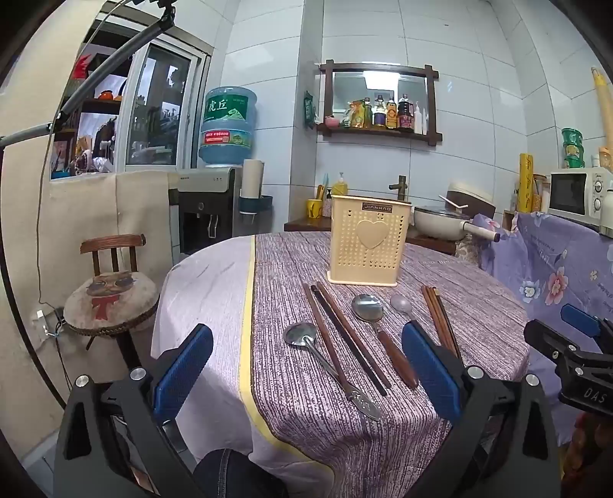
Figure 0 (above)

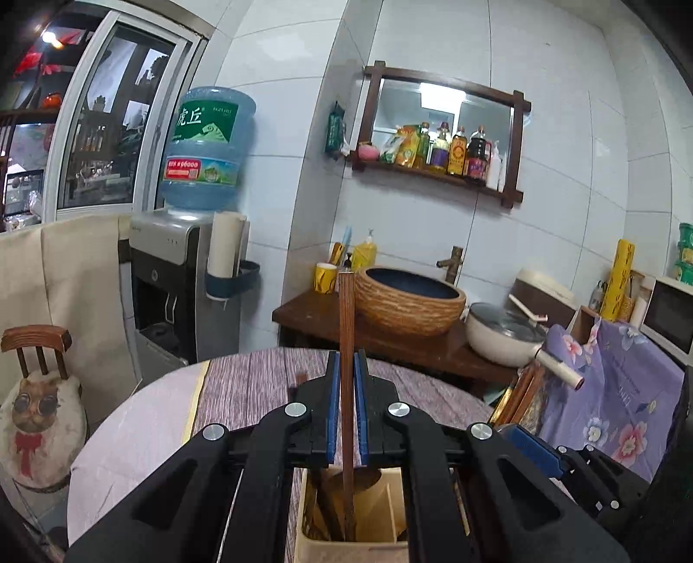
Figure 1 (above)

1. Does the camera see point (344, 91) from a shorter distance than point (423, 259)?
yes
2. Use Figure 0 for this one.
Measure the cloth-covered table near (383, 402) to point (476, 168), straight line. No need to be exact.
1521 mm
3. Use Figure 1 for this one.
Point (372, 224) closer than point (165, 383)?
no
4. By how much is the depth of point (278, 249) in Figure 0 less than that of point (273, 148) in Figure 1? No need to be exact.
137 mm
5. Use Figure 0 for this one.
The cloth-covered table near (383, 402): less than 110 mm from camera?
no
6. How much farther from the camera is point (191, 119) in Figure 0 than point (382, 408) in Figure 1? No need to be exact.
900 mm
